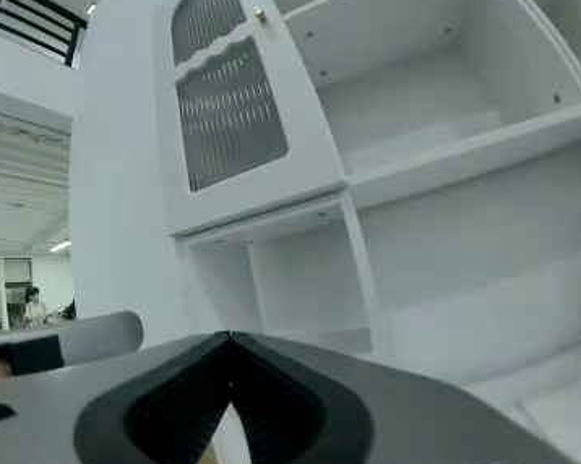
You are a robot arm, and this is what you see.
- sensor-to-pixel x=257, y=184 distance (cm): 33
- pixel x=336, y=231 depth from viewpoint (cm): 54
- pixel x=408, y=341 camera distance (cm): 50
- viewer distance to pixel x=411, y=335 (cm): 50
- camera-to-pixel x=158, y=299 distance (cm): 74
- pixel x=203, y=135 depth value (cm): 37
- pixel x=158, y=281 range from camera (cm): 74
